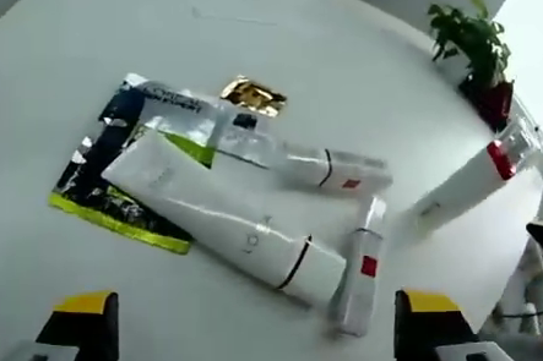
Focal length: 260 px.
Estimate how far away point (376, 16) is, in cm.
82.7
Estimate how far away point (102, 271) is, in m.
0.147
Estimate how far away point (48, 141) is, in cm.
18.2
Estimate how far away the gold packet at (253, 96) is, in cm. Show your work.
True size ≈ 6.6 cm
Edges: (227, 86), (282, 108)
Size in the image = √((282 − 227)² + (108 − 86)²) = 59 px
Depth = focal length × true size ÷ size in the image = 260 × 6.6 ÷ 59 = 29.1 cm
